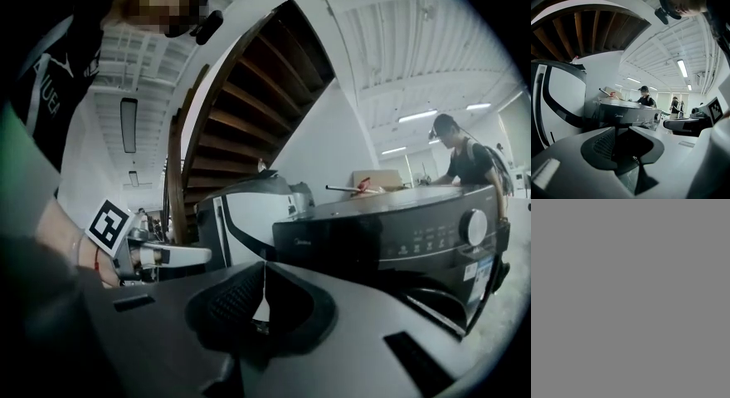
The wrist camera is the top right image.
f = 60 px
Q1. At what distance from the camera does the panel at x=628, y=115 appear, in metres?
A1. Roughly 0.335 metres from the viewpoint.

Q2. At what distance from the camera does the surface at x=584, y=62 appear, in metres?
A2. Roughly 1.131 metres from the viewpoint.

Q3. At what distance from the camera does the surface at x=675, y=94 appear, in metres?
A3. Roughly 5.017 metres from the viewpoint.

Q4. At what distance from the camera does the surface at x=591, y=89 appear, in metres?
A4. Roughly 1.414 metres from the viewpoint.

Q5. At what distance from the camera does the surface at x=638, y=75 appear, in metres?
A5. Roughly 3.965 metres from the viewpoint.

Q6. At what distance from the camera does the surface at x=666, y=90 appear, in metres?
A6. Roughly 5.253 metres from the viewpoint.

